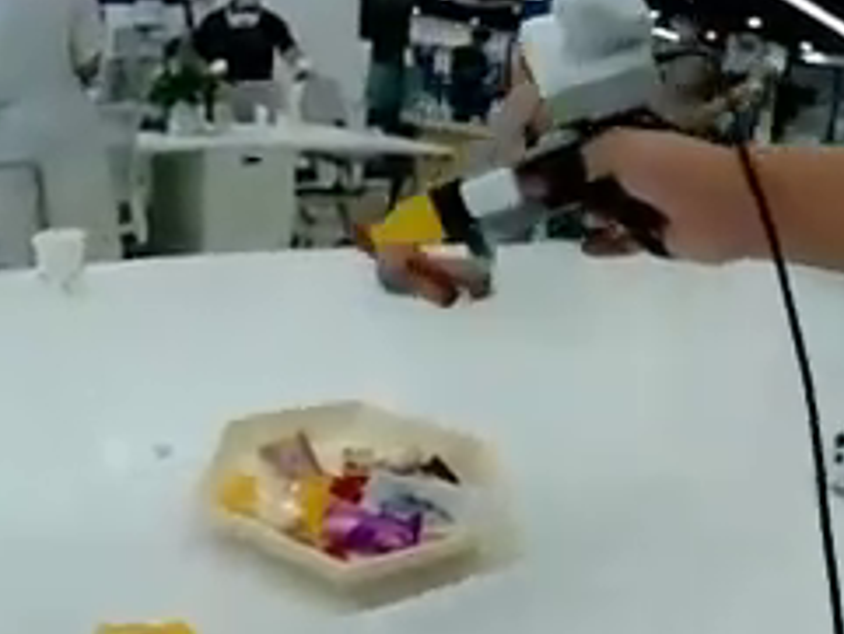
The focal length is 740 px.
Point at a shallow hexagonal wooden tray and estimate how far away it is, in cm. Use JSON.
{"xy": [337, 425], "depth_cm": 60.0}
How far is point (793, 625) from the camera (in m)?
0.41
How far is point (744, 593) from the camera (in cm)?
44.3
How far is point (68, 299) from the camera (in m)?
0.91
